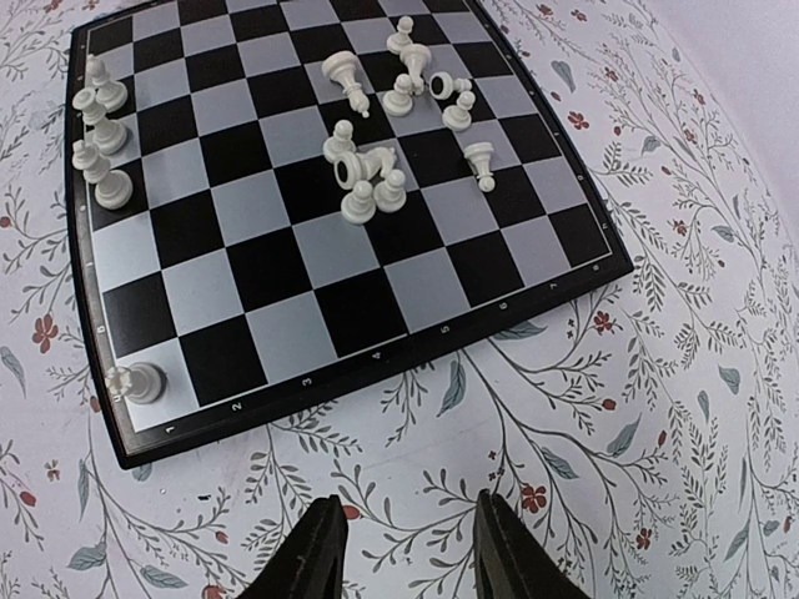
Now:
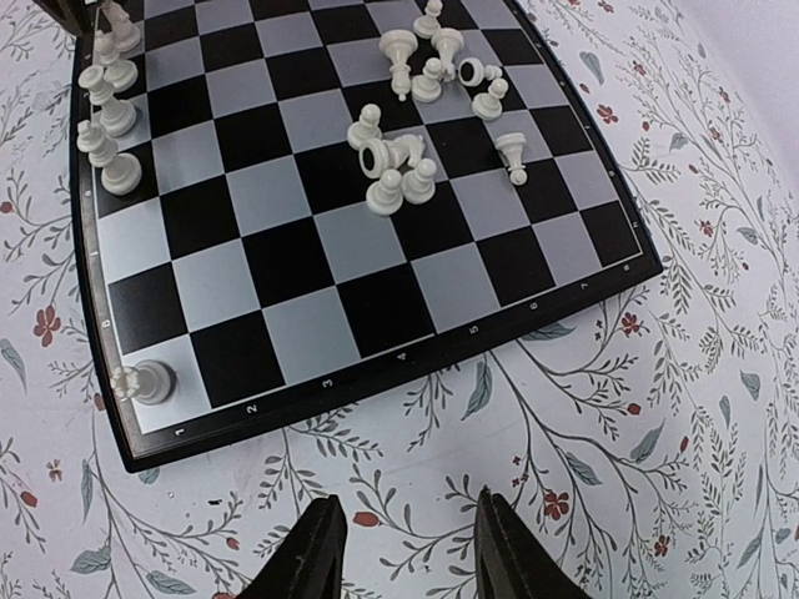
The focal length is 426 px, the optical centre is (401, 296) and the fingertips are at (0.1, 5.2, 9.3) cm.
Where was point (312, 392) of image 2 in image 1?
[293, 390]
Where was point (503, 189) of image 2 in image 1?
[473, 195]
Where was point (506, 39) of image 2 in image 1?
[477, 52]
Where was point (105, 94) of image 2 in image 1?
[97, 114]
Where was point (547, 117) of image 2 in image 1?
[516, 126]
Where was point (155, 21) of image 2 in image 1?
[143, 44]
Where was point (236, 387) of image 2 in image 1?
[222, 386]
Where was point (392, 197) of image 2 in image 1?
[364, 207]
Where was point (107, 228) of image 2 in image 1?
[101, 241]
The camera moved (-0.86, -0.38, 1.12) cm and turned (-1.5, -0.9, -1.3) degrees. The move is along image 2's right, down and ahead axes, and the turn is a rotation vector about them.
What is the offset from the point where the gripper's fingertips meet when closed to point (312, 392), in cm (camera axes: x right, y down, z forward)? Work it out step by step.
In image 1: (293, 390)
Lens distortion: small
With the camera's turn undone = (293, 390) rotated by (1.5, 0.9, 1.3) degrees = (299, 376)
Disparity in y = 376 - 392 = -16 px
Pixels from centre = 376 - 296 = 80 px
Depth = (focal length · move down - pixels from centre · move ahead) / disparity = (426 · (-0.38) - 80 · 1.12) / (-16) = (-161.88 - 89.6) / (-16) = -251.48 / (-16) = 15.7 cm
Right of the camera ≈ -3.4 cm
Down from the camera ≈ 3.7 cm
From the fingertips = (right, down, depth) - fingertips = (-3.4, 3.7, 15.7) - (0.1, 5.2, 9.3) = (-3.5, -1.5, 6.4) cm
Between the fingers? no
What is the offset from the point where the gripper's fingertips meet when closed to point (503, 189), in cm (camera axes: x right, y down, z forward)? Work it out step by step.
In image 1: (473, 195)
Lens distortion: too large to triangulate
Estimated depth ≈ 19.6 cm
Right of the camera ≈ 4.9 cm
Down from the camera ≈ -5.2 cm
From the fingertips = (right, down, depth) - fingertips = (4.9, -5.2, 19.6) - (0.1, 5.2, 9.3) = (4.8, -10.4, 10.3) cm
Between the fingers? no
